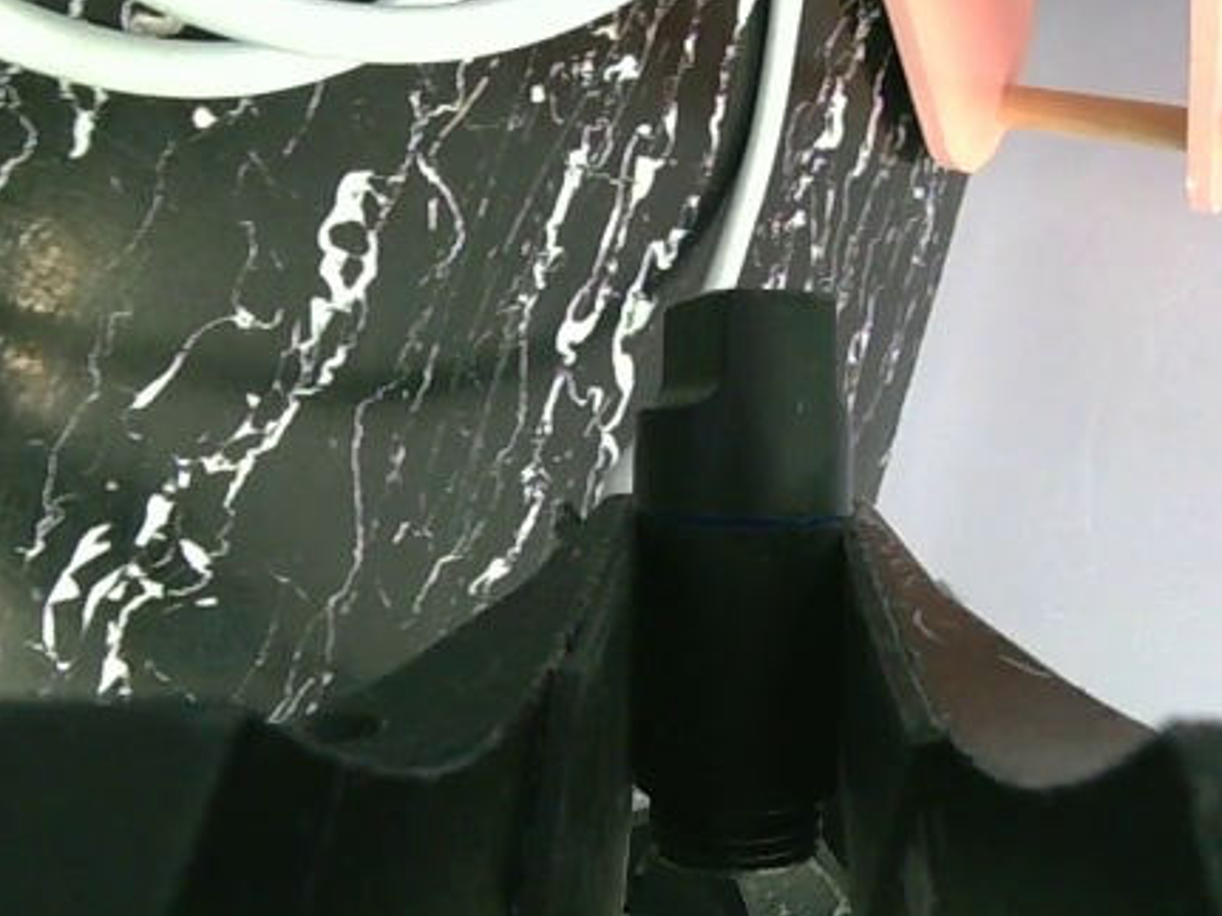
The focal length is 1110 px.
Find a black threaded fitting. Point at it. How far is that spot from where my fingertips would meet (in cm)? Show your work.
Where the fingertips would meet: pixel (735, 511), depth ~ 14.9 cm
Black threaded fitting: pixel (741, 531), depth ~ 11.9 cm
Ahead = object depth - fingertip depth = 11.9 - 14.9 = -3.0 cm
Right of the fingertips ~ 0.1 cm
Down from the fingertips ~ -0.2 cm
Total distance = sqrt(ahead**2 + right**2 + down**2) = sqrt((-3.0)**2 + 0.1**2 + (-0.2)**2) = 3.0 cm
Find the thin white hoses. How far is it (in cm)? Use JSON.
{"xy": [321, 38], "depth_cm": 24.9}
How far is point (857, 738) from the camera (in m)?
0.10
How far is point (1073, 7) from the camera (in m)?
0.92
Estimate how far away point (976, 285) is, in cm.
90.3
